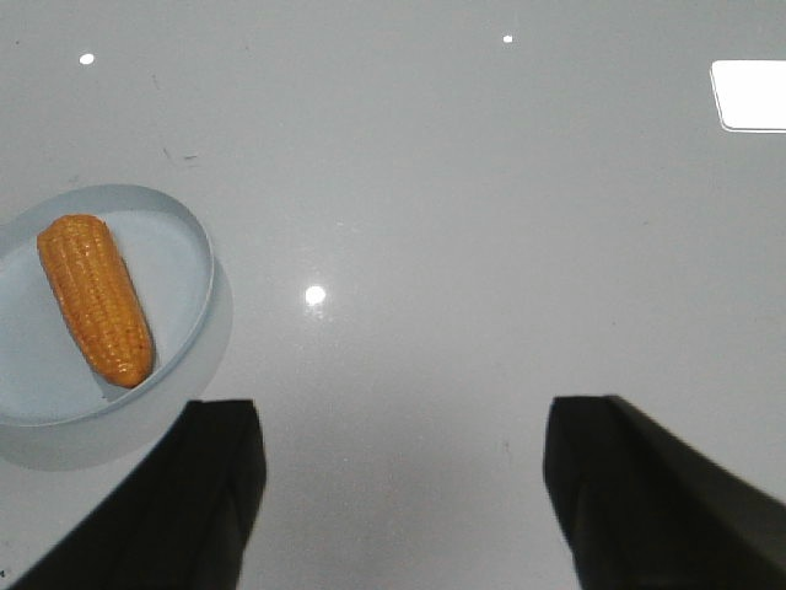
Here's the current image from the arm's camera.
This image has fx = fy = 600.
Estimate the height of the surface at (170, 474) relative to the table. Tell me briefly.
The surface at (170, 474) is 262mm above the table.

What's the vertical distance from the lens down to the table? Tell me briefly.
The camera is 351mm above the table.

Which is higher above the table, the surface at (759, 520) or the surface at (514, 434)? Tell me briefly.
Of the surface at (759, 520) and the surface at (514, 434), the surface at (759, 520) is higher.

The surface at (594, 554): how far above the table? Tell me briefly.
Relative to the table, the height of the surface at (594, 554) is 254mm.

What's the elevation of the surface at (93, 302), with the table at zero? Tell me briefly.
Relative to the table, the height of the surface at (93, 302) is 36mm.

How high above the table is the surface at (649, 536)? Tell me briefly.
The surface at (649, 536) is 264mm above the table.

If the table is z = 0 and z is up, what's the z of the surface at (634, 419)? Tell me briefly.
The surface at (634, 419) is 252mm above the table.

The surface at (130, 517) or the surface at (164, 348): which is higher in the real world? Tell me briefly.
Of the surface at (130, 517) and the surface at (164, 348), the surface at (130, 517) is higher.

